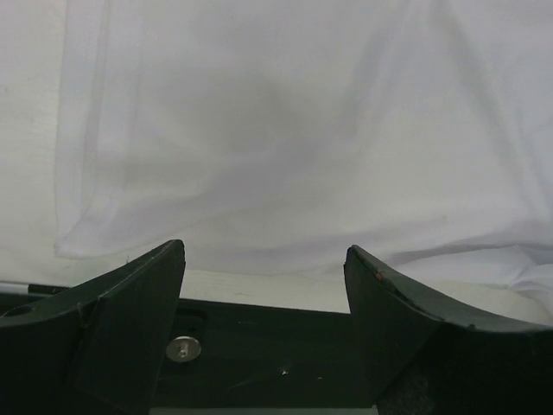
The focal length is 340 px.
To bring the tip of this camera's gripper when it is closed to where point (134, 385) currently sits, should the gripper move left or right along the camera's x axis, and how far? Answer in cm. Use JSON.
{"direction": "left", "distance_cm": 3.6}

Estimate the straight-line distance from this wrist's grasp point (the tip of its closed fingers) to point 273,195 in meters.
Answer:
0.112

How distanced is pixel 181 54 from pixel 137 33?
1.05 inches

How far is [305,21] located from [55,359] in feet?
0.706

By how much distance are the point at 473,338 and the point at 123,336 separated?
8.3 centimetres

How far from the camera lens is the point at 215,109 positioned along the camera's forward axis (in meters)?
0.224

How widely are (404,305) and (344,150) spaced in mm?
184

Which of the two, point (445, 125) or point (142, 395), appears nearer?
point (142, 395)

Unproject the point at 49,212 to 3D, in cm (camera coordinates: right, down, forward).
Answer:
(-15.7, 0.1, 23.5)

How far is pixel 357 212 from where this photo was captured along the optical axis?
0.276m

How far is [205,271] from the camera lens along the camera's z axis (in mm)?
277

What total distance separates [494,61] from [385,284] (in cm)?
23.0

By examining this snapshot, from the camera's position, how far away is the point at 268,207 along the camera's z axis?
0.261 meters

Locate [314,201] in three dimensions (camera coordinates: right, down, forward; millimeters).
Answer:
(31, -7, 265)

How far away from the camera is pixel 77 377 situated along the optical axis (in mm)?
71

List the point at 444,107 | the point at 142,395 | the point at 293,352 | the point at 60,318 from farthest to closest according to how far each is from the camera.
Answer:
the point at 293,352, the point at 444,107, the point at 142,395, the point at 60,318

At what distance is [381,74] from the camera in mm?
231

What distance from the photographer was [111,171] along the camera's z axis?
23.0cm

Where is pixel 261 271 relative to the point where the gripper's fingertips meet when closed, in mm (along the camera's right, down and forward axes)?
(-6, 33, 137)

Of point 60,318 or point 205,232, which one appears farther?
point 205,232

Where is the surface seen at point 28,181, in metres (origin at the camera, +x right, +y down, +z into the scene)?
(-0.164, -0.020, 0.224)

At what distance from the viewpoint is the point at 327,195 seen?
0.265 meters

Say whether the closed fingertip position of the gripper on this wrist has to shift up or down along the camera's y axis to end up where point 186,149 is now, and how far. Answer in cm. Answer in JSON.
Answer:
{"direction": "up", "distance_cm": 6.0}

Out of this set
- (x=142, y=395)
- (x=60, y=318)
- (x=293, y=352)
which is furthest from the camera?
(x=293, y=352)

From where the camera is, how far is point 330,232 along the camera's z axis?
0.920 feet

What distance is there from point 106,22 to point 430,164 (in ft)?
0.800

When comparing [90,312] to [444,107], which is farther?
[444,107]
